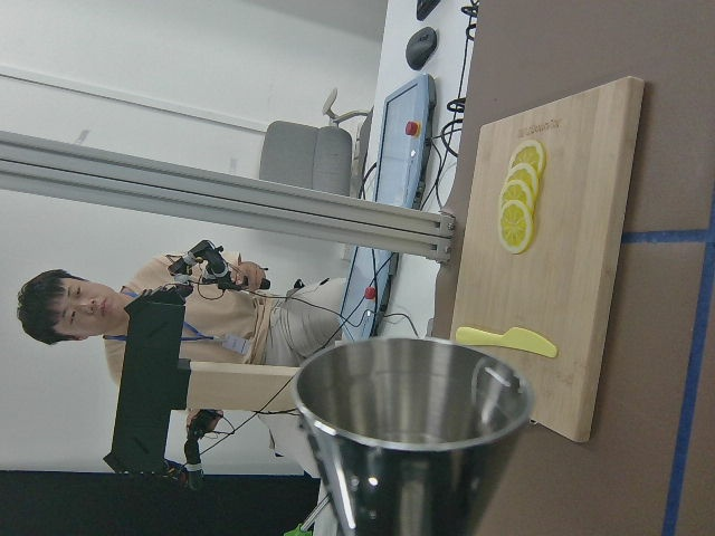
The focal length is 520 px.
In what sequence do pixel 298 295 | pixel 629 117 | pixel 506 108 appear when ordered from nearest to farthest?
pixel 629 117
pixel 506 108
pixel 298 295

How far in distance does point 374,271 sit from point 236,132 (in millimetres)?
1665

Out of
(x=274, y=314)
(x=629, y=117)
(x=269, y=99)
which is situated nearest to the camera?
(x=629, y=117)

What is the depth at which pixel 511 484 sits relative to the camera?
0.561 m

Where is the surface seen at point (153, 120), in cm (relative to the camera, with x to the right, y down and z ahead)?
(-95.5, -70.6, 242.6)

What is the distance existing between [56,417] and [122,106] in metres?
1.420

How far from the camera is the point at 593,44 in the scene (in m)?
0.527

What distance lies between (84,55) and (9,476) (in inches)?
73.19

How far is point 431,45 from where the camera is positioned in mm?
1118

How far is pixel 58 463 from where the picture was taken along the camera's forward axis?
89.57 inches

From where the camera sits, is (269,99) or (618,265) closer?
(618,265)

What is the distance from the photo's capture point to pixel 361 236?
0.691 metres

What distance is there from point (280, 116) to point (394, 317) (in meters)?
1.799

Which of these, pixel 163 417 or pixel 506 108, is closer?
pixel 506 108

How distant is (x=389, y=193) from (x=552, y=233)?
68.5 centimetres

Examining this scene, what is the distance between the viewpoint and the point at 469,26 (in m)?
0.859

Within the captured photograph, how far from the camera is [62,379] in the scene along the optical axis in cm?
228.0

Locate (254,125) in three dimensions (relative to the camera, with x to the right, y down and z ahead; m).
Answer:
(-0.515, -0.722, 2.578)

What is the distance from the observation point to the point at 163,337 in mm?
1211

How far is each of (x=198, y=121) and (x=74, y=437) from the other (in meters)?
1.550

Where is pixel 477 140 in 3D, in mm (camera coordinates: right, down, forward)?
(164, -179, 711)

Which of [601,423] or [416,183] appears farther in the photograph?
[416,183]

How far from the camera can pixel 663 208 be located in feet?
1.408
